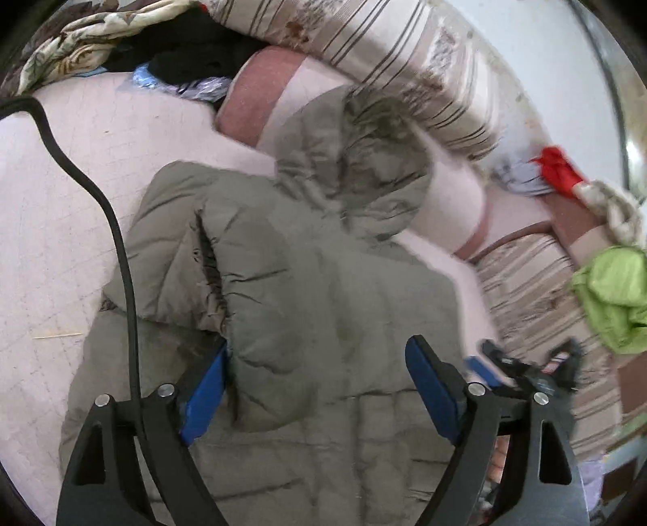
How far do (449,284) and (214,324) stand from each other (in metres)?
0.36

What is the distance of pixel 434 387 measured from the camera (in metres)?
0.08

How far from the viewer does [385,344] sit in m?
0.29

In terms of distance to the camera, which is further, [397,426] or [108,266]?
[397,426]

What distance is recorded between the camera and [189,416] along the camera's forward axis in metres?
0.06

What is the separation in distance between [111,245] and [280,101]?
374 mm

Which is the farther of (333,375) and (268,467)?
(333,375)

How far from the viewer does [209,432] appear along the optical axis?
0.14m

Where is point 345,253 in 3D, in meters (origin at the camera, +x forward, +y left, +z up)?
(0.325, -0.030, 0.022)

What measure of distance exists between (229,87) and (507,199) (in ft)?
3.02

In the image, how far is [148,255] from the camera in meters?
0.16

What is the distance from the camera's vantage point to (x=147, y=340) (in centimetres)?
14.6

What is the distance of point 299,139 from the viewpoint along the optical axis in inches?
12.48

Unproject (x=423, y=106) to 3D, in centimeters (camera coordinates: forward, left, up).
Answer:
(43.4, -22.7, 36.7)

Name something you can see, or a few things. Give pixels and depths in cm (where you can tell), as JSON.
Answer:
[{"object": "olive-grey padded hooded jacket", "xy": [307, 291]}, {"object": "pink bolster", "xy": [259, 101], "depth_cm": 37.7}, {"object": "striped cushion", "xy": [364, 53]}, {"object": "pink quilted bed", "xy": [48, 226]}, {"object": "black cable", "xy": [117, 226]}]

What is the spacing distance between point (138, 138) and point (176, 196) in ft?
0.66

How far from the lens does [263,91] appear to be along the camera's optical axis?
1.207ft

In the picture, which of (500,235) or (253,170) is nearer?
(253,170)
